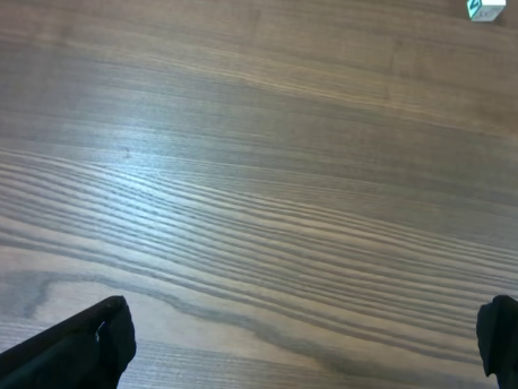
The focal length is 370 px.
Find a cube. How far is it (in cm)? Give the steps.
Position in the image: (485, 3)
Opposite edges: (467, 2), (504, 2)
Apparent size = 504 - 467 = 37 px
True size ≈ 4.2 cm
Distance = focal length * true size / apparent size = 370 * 4.2 / 37 = 42.0 cm
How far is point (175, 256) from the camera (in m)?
0.351
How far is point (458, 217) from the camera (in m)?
0.386
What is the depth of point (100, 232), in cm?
35.1
